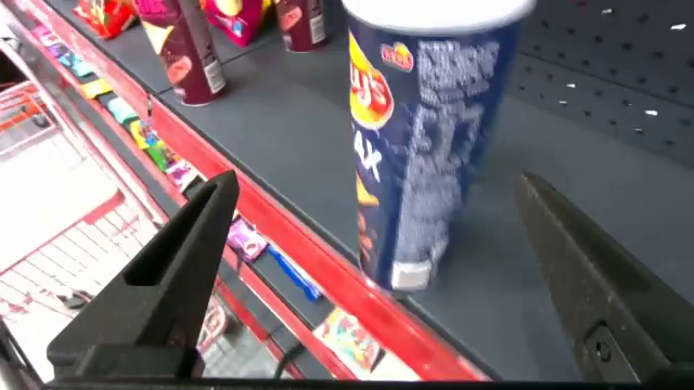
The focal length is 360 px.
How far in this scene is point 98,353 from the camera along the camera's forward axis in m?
0.061

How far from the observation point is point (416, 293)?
256mm

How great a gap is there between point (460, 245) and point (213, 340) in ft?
3.346

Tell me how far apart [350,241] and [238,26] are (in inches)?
15.90

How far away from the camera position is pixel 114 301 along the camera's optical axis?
72 millimetres

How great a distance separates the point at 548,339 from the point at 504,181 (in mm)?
146

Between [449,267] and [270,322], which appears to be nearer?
[449,267]

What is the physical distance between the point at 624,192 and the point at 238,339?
109.7 centimetres

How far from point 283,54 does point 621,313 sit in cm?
51.0

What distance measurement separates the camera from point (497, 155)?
1.168 feet

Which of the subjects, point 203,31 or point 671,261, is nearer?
point 671,261

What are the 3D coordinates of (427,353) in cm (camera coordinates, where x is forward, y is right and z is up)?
(24.7, 5.7, -11.1)

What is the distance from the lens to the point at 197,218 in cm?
9.9

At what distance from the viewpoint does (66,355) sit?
6.2 centimetres

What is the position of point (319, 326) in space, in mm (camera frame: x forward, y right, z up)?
(648, -49, -240)

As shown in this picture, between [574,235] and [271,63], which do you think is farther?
[271,63]

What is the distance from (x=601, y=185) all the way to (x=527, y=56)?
16.1 centimetres

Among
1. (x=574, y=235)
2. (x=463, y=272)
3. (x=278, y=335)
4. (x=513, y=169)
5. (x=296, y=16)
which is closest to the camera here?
(x=574, y=235)

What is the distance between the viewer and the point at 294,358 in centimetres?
100.5

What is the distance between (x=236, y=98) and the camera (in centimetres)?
43.4

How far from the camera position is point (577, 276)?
0.088 metres

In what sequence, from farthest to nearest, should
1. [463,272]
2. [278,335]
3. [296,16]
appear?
[278,335]
[296,16]
[463,272]

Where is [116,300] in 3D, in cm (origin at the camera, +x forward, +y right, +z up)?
(7.2, -4.7, -2.2)
